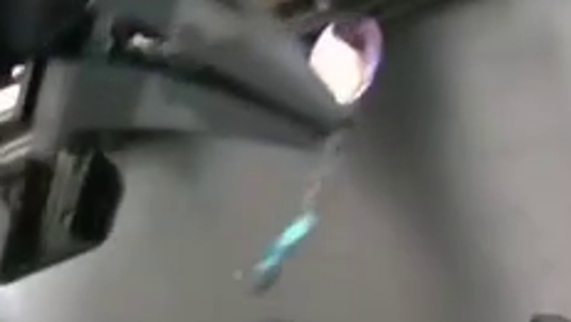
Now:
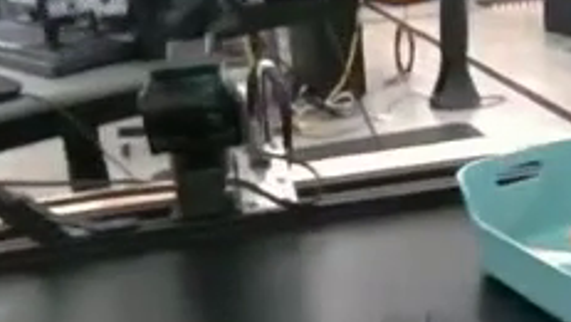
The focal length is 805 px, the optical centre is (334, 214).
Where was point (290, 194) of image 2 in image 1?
out of view
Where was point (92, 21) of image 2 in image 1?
out of view
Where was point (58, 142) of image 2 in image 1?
out of view
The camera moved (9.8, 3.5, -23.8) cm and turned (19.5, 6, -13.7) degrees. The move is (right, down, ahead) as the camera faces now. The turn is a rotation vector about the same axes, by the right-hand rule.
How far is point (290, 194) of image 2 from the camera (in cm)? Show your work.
Same point in image 1: out of view, so can't triangulate
Depth ≈ 77.2 cm
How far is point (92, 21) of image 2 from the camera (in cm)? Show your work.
Same point in image 1: out of view, so can't triangulate
Depth ≈ 52.0 cm
